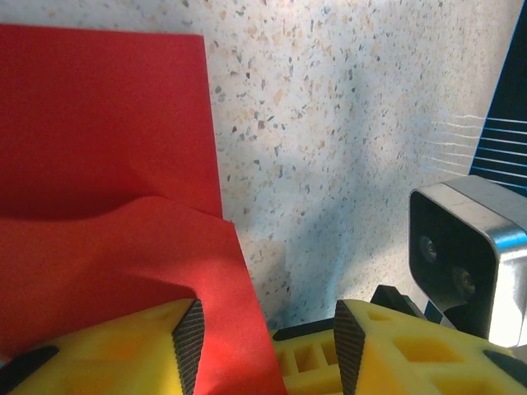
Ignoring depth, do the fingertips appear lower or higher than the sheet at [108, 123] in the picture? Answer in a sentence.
In the picture, the fingertips appear lower than the sheet at [108, 123].
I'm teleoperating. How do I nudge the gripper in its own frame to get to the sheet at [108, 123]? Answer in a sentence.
The three-part move needed to put the fingertips on the sheet at [108, 123] is 3.1 cm to the left, 5.7 cm up and 0.6 cm back.
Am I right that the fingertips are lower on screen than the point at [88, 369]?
No.
